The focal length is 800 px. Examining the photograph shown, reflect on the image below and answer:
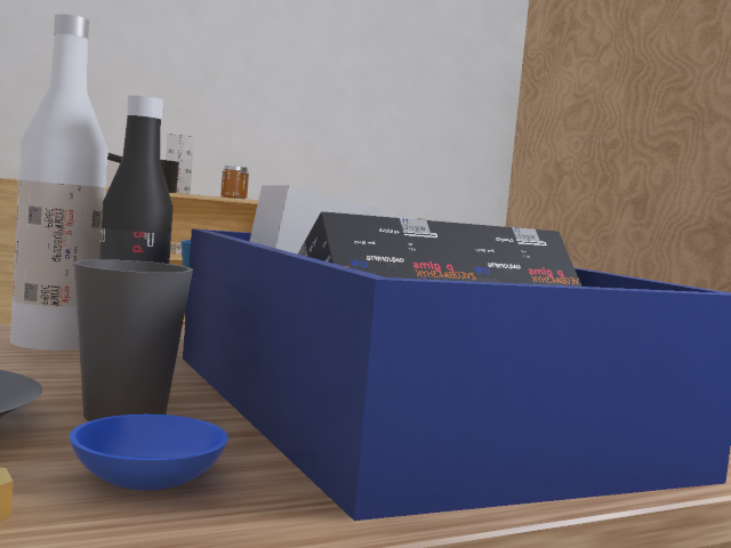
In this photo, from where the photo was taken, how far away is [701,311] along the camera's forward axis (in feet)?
1.574

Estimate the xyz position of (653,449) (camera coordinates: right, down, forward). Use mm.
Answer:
(172, 104, 476)

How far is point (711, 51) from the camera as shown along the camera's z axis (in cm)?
84.9

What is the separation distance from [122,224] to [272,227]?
141 millimetres

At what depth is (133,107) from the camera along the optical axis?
68.7cm

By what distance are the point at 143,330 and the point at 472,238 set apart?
9.31 inches

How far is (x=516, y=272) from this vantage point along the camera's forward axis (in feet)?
1.880

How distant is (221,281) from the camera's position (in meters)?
0.629

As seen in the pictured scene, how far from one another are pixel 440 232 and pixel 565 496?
202mm

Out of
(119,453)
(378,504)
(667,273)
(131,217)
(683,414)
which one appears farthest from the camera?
(667,273)

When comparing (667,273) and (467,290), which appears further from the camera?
(667,273)

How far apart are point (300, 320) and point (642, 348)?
0.199 m

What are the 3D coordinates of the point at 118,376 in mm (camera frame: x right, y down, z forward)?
(-156, 65, 505)

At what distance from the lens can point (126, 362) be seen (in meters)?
0.504

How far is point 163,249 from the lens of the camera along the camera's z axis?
2.296 feet

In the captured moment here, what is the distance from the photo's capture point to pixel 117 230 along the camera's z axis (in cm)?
68.1

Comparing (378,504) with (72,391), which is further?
(72,391)

